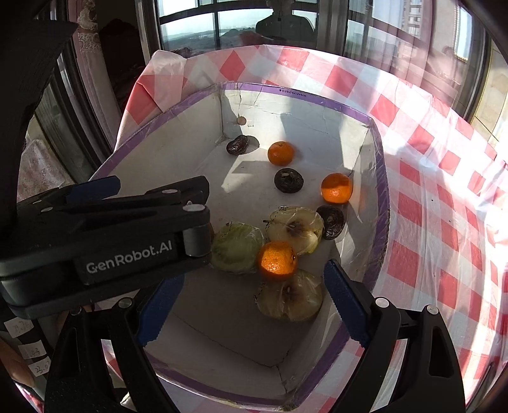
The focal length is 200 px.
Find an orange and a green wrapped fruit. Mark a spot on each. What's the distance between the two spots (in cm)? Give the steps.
Orange: pixel (277, 260), depth ≈ 16.8 cm
Green wrapped fruit: pixel (237, 247), depth ≈ 19.6 cm
Offset across the image ≈ 3.8 cm
Depth offset = 19.6 - 16.8 = 2.8 cm
Straight-line distance = sqrt(offset across the image^2 + depth offset^2) = sqrt(3.8^2 + 2.8^2) = 4.7 cm
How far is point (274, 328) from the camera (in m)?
0.177
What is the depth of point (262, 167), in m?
0.309
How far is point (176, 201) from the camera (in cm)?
7.5
